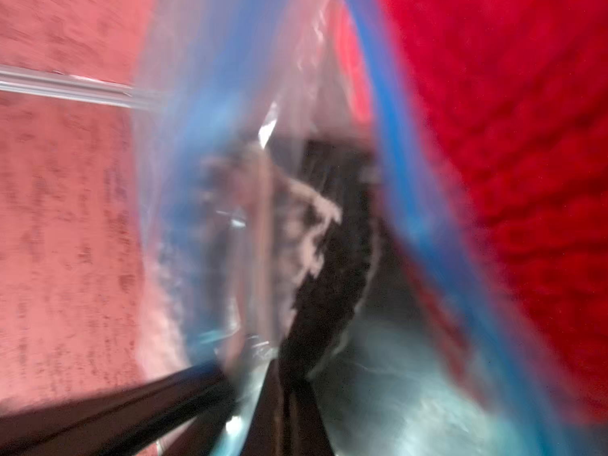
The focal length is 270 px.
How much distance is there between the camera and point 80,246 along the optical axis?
1.929ft

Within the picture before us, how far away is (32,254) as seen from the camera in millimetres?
538

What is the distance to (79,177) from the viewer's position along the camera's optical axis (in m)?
0.588

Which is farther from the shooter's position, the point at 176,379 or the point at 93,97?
the point at 93,97

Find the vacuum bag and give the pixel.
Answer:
[221, 88]

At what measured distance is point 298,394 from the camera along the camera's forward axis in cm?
7.8

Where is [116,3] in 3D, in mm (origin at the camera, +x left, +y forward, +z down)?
(261, 356, -292)

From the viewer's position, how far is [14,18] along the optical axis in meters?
0.364

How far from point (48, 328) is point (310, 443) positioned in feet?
2.476

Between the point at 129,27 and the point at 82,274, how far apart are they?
493 mm

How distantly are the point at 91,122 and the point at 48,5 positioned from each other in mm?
300

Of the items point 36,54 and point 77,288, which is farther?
point 77,288

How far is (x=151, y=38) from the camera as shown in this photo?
1.404ft

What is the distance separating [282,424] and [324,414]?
0.137 ft

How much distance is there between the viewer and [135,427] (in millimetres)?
91

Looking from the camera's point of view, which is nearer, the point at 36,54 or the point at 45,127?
the point at 36,54

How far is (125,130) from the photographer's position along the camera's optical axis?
0.646 meters

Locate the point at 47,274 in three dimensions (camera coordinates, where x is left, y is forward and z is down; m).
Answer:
(0.555, 0.552, 0.093)
